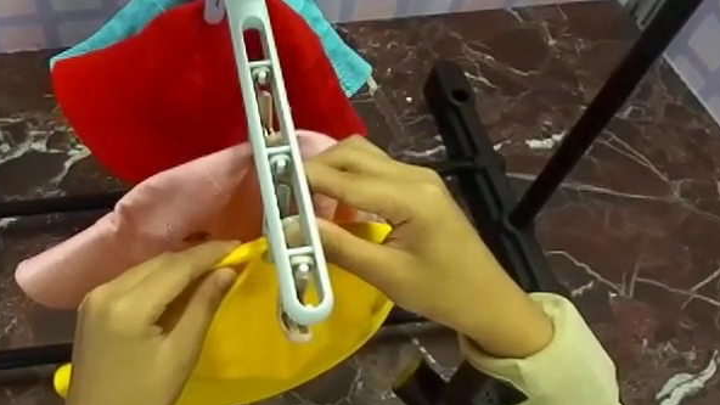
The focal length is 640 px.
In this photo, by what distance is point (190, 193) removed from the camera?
0.390 metres

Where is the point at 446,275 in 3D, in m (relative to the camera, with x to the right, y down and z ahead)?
(0.041, 0.035, 0.335)

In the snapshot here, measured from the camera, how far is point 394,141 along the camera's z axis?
0.757 m

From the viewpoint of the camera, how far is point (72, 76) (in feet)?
1.501

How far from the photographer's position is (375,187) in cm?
32.7

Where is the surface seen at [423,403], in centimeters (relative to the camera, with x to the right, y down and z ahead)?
(3.5, 11.6, 40.0)

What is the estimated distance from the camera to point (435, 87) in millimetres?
775

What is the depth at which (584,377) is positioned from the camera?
35.9 centimetres

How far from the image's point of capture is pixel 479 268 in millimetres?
338

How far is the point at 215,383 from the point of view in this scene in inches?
16.25

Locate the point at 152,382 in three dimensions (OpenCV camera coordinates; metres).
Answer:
(-0.106, 0.093, 0.325)

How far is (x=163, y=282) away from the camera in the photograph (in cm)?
32.6
